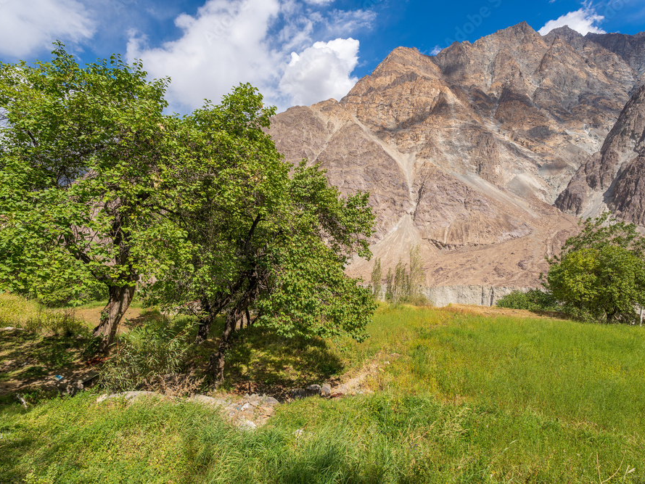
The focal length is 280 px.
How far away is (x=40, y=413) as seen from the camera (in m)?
5.40

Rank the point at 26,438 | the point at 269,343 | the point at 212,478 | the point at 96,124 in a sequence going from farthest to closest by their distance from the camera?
the point at 269,343
the point at 96,124
the point at 26,438
the point at 212,478

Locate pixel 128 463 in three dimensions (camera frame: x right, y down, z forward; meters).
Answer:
(-2.76, 3.15, 4.00)

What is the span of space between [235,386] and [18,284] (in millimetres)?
6012

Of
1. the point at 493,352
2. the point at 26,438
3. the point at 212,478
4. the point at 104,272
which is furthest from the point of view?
the point at 493,352

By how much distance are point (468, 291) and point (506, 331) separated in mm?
54349

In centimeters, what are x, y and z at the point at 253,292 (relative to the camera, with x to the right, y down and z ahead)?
(-212, 154, 867)

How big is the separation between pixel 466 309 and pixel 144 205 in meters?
22.6

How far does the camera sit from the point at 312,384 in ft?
28.7

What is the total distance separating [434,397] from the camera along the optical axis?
6.79 metres

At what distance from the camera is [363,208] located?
12.3 metres

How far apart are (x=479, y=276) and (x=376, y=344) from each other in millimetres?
63890

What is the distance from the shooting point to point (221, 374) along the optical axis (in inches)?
335

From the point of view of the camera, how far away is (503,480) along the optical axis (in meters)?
3.96

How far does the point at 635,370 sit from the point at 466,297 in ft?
187

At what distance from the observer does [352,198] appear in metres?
11.8

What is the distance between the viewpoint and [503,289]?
5780 cm

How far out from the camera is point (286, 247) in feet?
24.9

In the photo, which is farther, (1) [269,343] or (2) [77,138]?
(1) [269,343]

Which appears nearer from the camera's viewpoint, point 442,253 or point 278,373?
point 278,373

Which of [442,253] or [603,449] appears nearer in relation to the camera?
[603,449]

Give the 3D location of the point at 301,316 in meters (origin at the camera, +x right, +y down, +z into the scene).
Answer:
(-0.53, 1.85, 7.06)

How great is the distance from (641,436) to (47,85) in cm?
1571
